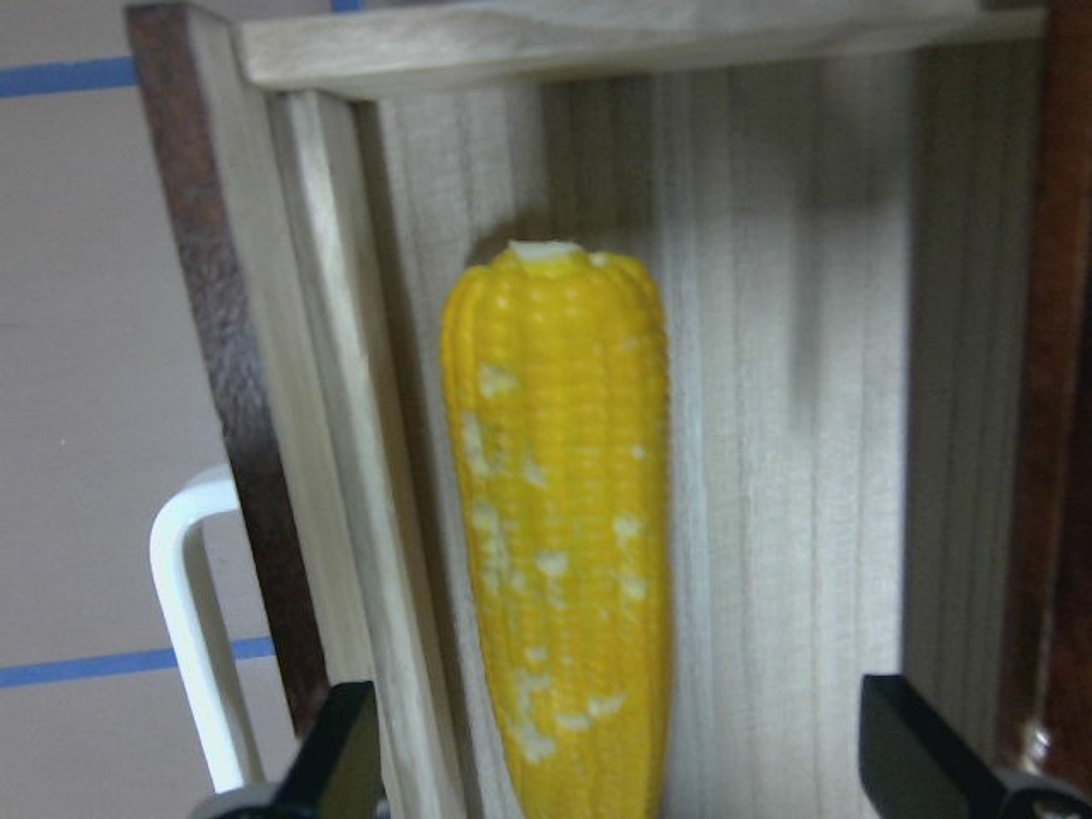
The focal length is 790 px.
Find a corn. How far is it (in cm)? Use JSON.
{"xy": [555, 345], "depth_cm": 15.1}
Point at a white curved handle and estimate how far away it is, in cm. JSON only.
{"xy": [188, 601], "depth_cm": 17.5}
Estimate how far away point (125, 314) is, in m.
0.309
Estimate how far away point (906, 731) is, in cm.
12.4
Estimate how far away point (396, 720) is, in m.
0.185
